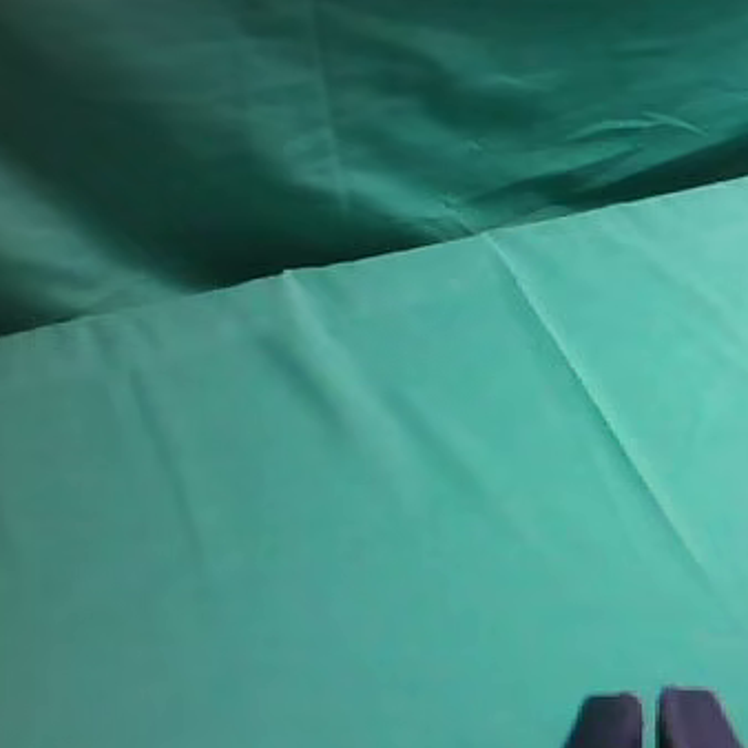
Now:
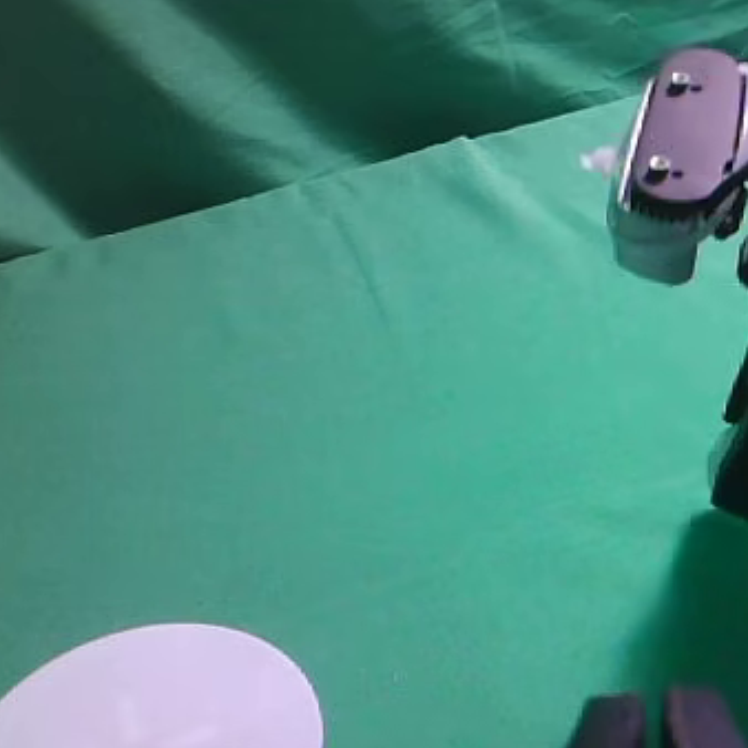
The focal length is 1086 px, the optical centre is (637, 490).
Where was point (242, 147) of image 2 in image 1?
[22, 271]
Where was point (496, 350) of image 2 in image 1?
[323, 610]
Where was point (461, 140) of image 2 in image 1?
[283, 276]
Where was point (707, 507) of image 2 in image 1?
out of view
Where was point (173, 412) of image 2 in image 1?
out of view
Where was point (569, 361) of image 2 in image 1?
[403, 634]
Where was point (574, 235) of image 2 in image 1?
[409, 443]
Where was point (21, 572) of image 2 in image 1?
out of view
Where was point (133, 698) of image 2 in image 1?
out of view
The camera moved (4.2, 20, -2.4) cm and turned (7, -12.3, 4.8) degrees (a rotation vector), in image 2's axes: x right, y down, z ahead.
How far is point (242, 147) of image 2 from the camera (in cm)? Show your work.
Same point in image 1: (22, 271)
Lens distortion: small
Corrected for the turn = (22, 271) rotated by (-7, 12.3, -4.8) degrees = (297, 457)
Shift in y = 457 - 147 = 310 px
Pixels from centre = 457 - 490 = -33 px
Depth = (focal length · move down - pixels from centre · move ahead) / shift = (1086 · 20 - (-33) · (-2.4)) / 310 = (21720 - 79.2) / 310 = 21640.8 / 310 = 69.8 cm
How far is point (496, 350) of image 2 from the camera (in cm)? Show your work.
Same point in image 1: (323, 610)
Lens distortion: small
Corrected for the turn = (323, 610) rotated by (-7, 12.3, -4.8) degrees = (577, 756)
Shift in y = 756 - 350 = 406 px
Pixels from centre = 756 - 490 = 266 px
Depth = (focal length · move down - pixels from centre · move ahead) / shift = (1086 · 20 - 266 · (-2.4)) / 406 = (21720 - (-638.4)) / 406 = 22358.4 / 406 = 55.1 cm
